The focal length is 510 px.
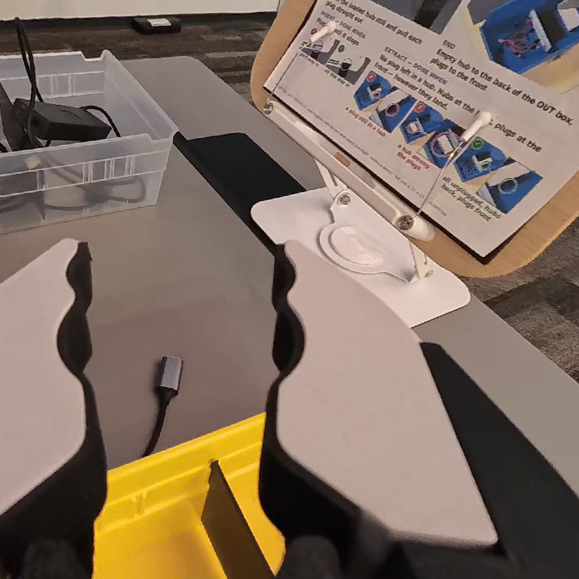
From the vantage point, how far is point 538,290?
196.0 cm

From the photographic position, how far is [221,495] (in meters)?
0.297

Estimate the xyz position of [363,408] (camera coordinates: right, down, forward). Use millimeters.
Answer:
(10, 18, 84)

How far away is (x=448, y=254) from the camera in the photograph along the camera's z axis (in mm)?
418

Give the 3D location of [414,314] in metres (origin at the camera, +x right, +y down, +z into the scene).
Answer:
(0.120, 0.025, 0.558)

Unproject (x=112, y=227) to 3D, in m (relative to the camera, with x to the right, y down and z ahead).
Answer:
(-0.196, -0.068, 0.534)

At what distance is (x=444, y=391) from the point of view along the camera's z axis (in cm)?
8.9

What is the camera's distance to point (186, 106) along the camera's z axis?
771mm

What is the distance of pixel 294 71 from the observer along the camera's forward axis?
1.660ft

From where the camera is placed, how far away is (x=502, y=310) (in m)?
1.827

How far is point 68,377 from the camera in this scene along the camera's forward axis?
0.080 meters

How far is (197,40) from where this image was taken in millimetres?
3017
